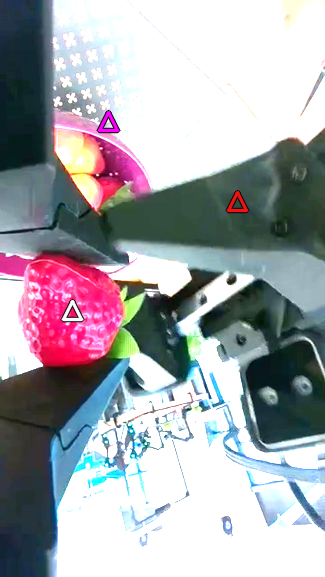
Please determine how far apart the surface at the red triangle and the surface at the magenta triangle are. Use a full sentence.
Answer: The distance of the surface at the red triangle from the surface at the magenta triangle is about 7.7 inches.
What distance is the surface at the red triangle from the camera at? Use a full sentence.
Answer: The depth at the surface at the red triangle is 3.5 inches.
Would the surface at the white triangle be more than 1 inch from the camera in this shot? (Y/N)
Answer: Y
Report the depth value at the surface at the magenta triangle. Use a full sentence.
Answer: In this image, the depth of the surface at the magenta triangle is roughly 9.4 inches.
